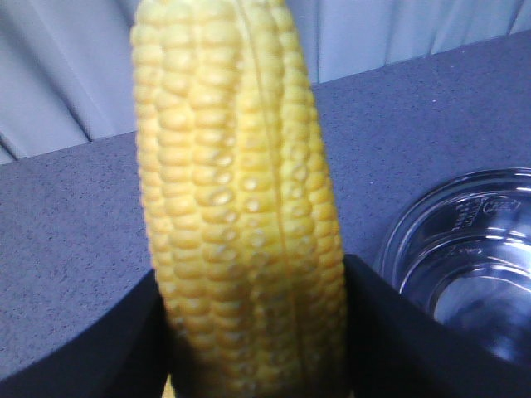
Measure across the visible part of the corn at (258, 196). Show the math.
Actual span ≈ 4.4 cm
Edge pixels: (143, 208), (331, 190)
Span in the image = sqrt((331 - 143)^2 + (208 - 190)^2) = 189 px
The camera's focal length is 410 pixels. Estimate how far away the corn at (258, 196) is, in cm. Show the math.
Depth = focal length * actual span / span in the image = 410 * 4.4 / 189 = 9.5 cm
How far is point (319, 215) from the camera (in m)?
0.095
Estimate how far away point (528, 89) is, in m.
0.570
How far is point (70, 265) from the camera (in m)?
0.511
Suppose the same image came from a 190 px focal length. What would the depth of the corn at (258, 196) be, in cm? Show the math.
Depth = focal length * actual span / span in the image = 190 * 4.4 / 189 = 4.4 cm
